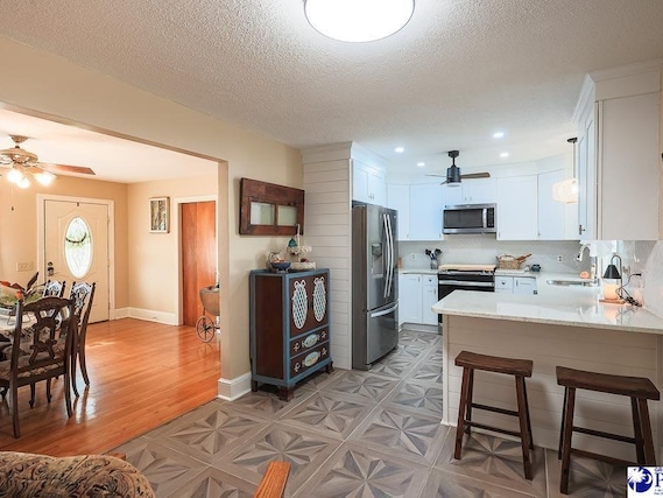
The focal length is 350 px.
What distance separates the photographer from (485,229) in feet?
16.8

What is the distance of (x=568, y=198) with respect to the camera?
331cm

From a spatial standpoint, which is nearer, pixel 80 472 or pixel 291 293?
pixel 80 472

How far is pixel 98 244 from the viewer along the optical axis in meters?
6.14

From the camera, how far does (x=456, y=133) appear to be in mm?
3419

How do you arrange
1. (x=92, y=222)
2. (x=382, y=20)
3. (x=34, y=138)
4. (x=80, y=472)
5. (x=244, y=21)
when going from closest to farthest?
(x=80, y=472)
(x=382, y=20)
(x=244, y=21)
(x=34, y=138)
(x=92, y=222)

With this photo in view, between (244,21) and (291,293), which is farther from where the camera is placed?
(291,293)

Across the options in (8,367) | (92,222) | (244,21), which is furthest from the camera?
(92,222)

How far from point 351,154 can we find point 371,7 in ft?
8.24

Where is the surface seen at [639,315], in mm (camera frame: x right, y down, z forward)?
(1905, 411, 2106)

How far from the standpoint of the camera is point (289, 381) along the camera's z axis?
318 centimetres

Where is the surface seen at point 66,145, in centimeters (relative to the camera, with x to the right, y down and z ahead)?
(-282, -111, 390)

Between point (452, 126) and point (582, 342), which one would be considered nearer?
point (582, 342)

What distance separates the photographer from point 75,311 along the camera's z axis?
3102 mm

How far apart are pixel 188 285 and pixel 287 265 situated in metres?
3.34

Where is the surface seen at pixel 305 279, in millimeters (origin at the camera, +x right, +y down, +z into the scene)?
(-243, 294, 3437)

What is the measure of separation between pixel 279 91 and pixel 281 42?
649 millimetres

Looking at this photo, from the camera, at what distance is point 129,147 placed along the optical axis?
402 cm

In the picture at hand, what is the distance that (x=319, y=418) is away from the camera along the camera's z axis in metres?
2.83

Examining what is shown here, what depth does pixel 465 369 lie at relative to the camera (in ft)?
7.31

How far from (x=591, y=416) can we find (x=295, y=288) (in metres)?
2.38

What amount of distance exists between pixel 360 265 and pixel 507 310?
70.2 inches

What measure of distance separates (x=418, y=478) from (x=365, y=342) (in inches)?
71.2
